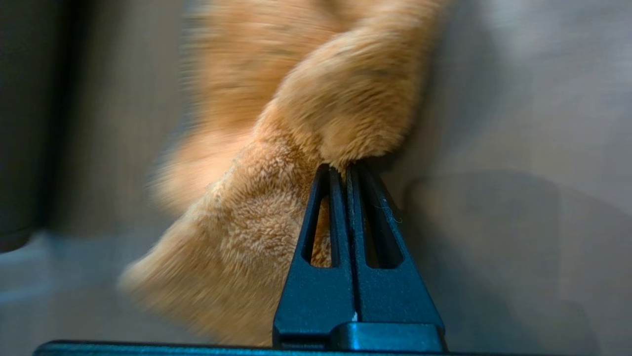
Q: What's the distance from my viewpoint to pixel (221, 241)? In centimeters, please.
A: 14.6
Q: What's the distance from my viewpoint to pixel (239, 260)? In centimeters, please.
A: 14.4
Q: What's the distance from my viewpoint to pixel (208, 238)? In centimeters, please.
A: 14.5
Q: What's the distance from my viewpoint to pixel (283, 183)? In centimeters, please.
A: 14.6
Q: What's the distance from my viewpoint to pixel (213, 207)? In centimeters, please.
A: 14.4
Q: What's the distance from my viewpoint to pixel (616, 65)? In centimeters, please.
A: 11.9
